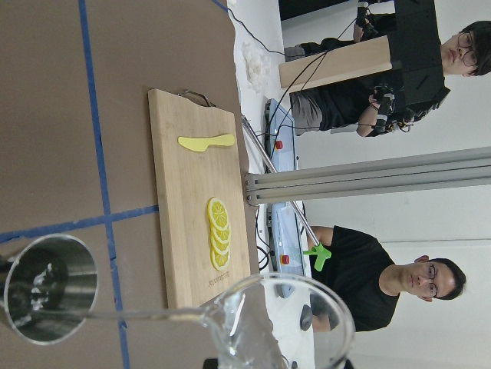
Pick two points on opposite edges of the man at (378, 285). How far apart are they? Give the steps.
Real size ~ 37.2 cm
Edges: (365, 331), (388, 255)
Size in the image = sqrt((388 - 365)**2 + (331 - 255)**2) = 79 px
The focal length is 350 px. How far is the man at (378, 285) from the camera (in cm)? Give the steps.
Depth = focal length * real size / size in the image = 350 * 37.2 / 79 = 164.8 cm
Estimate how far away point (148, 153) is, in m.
0.505
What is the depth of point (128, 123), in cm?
47.7
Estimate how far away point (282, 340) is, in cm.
15.6
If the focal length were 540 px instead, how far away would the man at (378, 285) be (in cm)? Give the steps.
Depth = focal length * real size / size in the image = 540 * 37.2 / 79 = 254.3 cm
